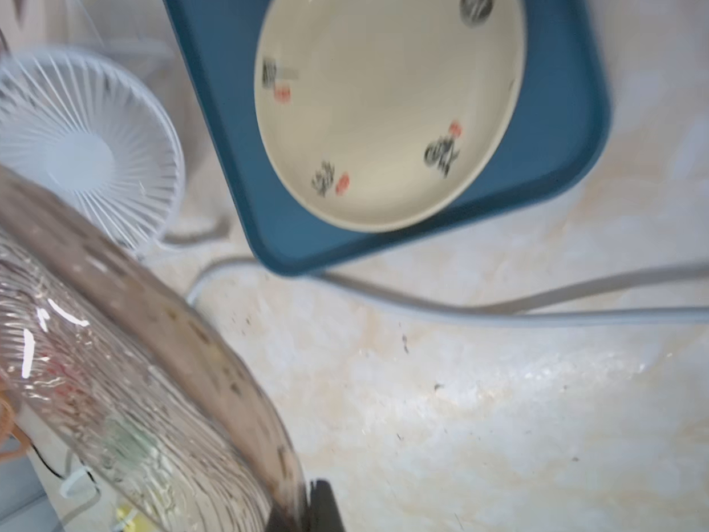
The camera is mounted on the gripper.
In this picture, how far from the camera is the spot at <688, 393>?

Approximately 21.8 cm.

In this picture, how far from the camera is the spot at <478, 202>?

Approximately 22.7 cm.

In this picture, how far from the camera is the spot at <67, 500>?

Approximately 58.8 cm.

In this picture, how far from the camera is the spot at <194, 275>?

Approximately 33.5 cm.

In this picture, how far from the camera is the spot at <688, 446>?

Approximately 22.5 cm.

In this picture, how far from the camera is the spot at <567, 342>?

Approximately 23.2 cm.

